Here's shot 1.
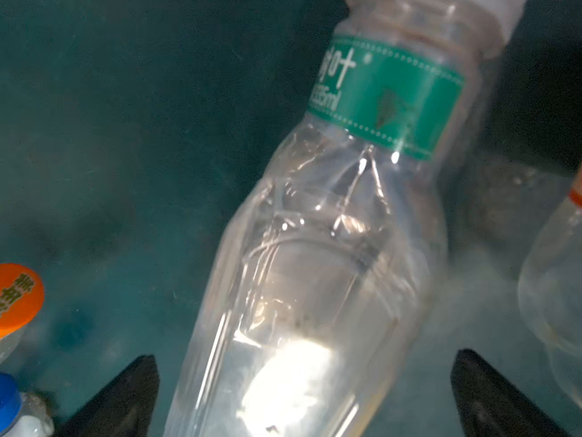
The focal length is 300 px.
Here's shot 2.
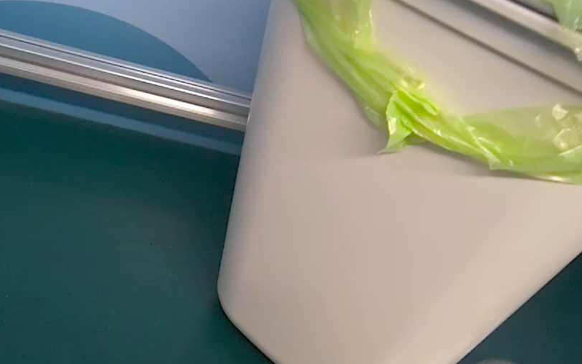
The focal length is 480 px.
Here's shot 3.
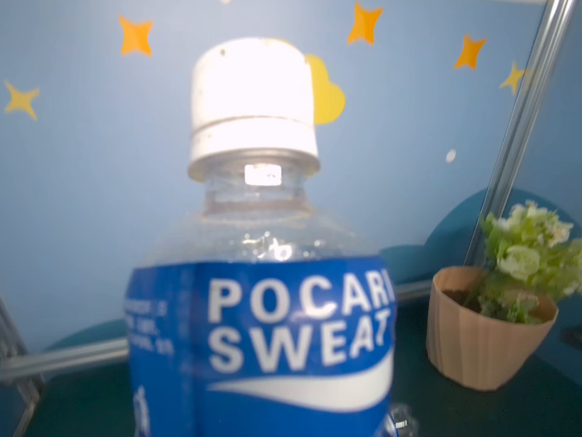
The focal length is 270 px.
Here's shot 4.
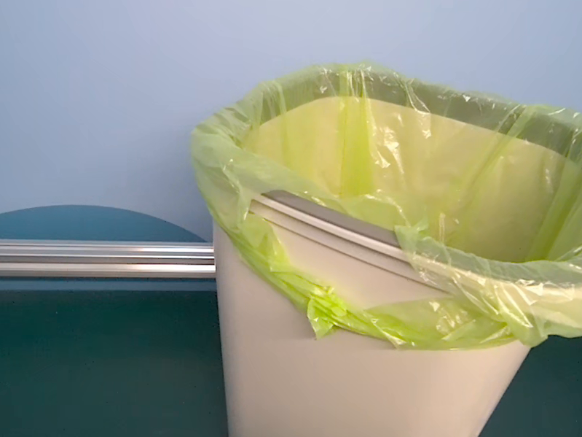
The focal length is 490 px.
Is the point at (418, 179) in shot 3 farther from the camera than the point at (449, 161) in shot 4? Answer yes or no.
yes

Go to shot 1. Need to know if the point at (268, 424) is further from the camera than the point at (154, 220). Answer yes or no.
no

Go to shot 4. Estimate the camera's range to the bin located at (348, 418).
about 12.5 inches

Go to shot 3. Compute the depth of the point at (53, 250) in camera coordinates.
about 18.0 inches

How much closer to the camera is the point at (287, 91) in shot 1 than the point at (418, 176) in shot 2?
6.1 inches

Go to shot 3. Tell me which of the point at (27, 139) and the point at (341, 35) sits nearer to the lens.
the point at (27, 139)

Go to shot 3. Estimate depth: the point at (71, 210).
about 17.7 inches

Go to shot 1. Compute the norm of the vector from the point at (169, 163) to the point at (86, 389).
about 7.1 inches

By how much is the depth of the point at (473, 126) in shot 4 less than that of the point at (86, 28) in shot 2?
4.5 inches

